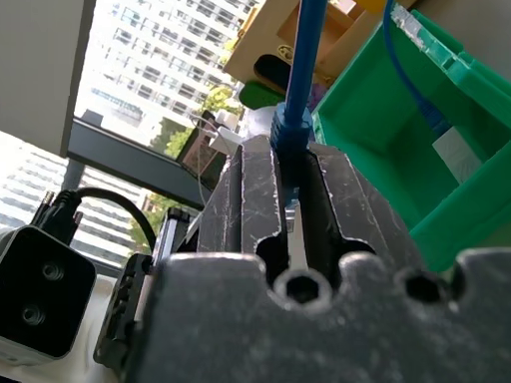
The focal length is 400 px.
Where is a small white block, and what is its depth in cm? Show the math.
Pixel: (456, 149)
Edge pixels: (446, 164), (469, 146)
Span in pixels = √((469 - 446)² + (164 - 146)²) = 29 px
Physical span ≈ 1.7 cm
Distance from the camera = focal length × physical span / span in pixels = 400 × 1.7 / 29 = 23.4 cm
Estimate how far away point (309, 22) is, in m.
0.075
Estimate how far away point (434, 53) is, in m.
0.228
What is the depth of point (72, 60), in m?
0.856
